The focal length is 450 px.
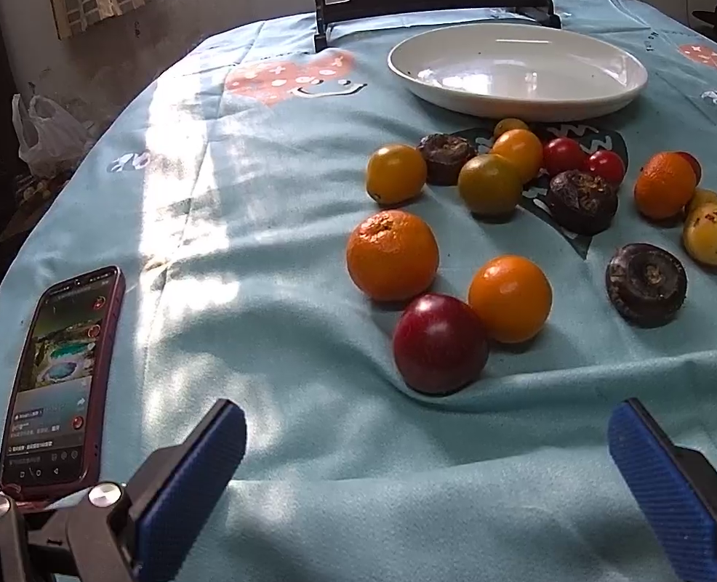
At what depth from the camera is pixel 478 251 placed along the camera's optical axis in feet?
0.794

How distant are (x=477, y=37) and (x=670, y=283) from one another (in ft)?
1.354

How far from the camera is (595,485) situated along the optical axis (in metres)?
0.122

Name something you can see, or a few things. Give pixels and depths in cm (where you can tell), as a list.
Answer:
- empty white plate (614, 93)
- fruits (393, 255): 20.5 cm
- pale blue cloth (295, 540): 13.2 cm

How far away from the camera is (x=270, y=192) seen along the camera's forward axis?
1.034 ft

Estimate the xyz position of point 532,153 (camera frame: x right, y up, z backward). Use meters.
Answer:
(0.111, 0.090, -0.264)

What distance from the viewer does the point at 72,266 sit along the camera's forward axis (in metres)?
0.293

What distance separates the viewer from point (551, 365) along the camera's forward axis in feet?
0.605

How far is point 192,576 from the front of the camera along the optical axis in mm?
136

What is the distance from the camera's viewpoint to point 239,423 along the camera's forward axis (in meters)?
0.115

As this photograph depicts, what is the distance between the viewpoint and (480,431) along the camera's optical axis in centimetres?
16.9

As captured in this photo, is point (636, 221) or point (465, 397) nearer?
point (465, 397)

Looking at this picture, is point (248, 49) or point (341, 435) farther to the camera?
point (248, 49)

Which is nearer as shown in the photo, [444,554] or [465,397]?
[444,554]

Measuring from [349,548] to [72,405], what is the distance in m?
0.172

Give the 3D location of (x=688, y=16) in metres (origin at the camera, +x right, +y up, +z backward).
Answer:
(1.072, 0.936, -0.980)

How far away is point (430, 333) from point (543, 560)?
94 millimetres

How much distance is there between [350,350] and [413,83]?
0.801 ft
